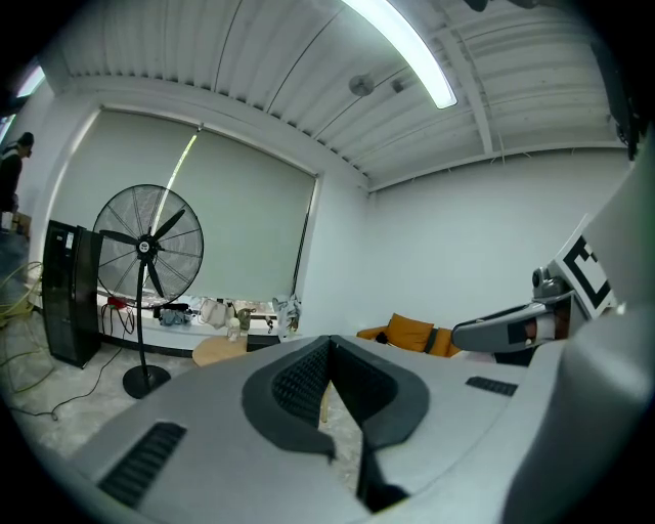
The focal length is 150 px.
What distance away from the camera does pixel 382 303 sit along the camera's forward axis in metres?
2.133

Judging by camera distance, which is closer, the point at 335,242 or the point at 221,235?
the point at 221,235

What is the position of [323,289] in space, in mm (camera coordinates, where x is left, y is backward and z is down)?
(43, -2077, 372)

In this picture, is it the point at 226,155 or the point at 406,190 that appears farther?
the point at 406,190

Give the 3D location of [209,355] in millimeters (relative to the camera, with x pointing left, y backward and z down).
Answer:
(737, -742, 589)

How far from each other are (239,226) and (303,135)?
1.475 meters

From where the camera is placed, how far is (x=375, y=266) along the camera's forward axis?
2.347 metres

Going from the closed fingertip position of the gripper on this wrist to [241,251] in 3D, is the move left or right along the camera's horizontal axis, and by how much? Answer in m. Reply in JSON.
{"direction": "left", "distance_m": 1.000}

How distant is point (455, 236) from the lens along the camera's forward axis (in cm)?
150.3

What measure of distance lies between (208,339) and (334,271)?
5.433 feet

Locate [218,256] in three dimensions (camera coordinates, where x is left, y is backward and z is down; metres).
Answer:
(1.194, -1.503, -0.059)

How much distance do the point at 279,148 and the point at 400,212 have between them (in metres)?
1.918

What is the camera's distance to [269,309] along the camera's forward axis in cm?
202.6

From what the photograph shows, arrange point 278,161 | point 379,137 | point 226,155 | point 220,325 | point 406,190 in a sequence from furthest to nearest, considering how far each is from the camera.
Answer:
point 406,190
point 278,161
point 379,137
point 226,155
point 220,325

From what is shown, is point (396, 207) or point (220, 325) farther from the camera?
point (396, 207)

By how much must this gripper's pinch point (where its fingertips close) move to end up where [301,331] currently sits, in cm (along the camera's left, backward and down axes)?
(33.7, -176.4, 83.8)

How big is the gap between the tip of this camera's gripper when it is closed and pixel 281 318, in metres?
1.728

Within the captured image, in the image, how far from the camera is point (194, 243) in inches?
34.32

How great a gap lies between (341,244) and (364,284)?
758 millimetres

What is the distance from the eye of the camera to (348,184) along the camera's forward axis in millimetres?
2317

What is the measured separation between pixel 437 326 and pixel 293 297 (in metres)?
1.772

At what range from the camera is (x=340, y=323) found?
2274 mm

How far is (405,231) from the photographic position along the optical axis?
2040 millimetres

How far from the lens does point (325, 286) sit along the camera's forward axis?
6.877 ft

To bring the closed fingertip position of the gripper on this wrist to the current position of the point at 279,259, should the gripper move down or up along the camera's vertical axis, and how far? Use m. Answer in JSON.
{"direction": "up", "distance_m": 0.083}

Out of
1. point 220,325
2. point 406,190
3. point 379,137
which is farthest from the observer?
point 406,190

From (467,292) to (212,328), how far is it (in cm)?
268.5
